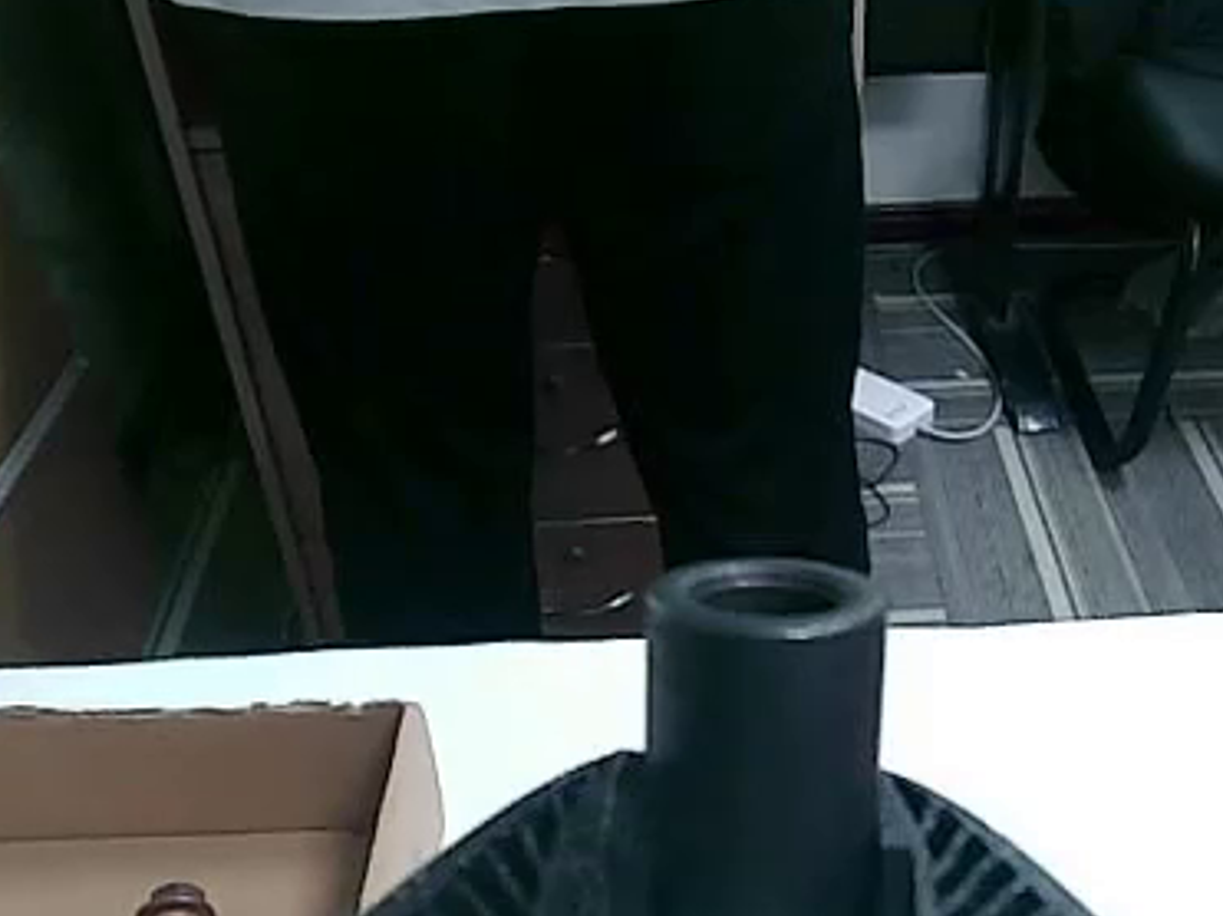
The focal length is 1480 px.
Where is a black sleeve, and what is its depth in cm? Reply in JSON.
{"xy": [763, 752], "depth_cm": 13.1}
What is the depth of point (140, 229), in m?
1.76
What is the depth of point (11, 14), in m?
1.53
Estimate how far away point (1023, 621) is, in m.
1.48
